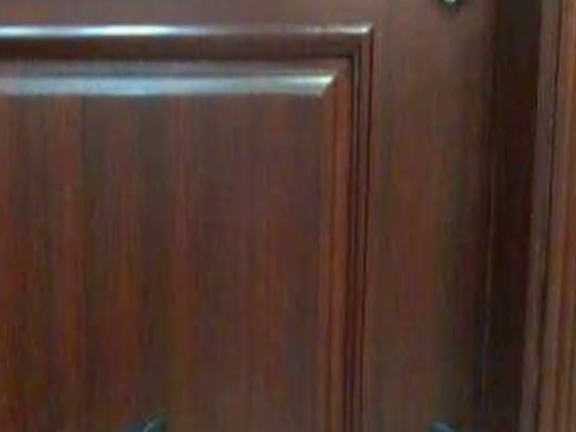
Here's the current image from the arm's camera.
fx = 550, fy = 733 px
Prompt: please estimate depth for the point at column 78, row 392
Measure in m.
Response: 0.556m

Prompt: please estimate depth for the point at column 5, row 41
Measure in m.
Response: 0.533m

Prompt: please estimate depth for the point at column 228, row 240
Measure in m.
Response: 0.539m

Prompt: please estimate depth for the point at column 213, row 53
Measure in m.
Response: 0.527m

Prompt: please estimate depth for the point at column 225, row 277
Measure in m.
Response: 0.542m

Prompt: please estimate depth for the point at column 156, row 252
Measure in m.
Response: 0.543m

